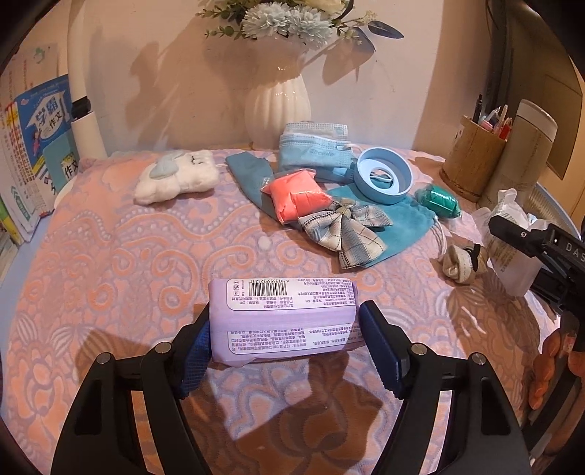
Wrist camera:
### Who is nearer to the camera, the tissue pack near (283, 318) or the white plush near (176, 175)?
It looks like the tissue pack is nearer.

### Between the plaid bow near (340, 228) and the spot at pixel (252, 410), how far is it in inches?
roughly 5.4 in

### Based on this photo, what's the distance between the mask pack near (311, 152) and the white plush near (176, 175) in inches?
roughly 5.3 in

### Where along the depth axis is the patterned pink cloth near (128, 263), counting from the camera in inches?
I'd estimate 5.7 in.

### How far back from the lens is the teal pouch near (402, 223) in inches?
The teal pouch near (402, 223) sits about 7.9 in away.

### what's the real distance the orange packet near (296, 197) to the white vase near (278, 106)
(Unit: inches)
The distance is about 6.0 in.

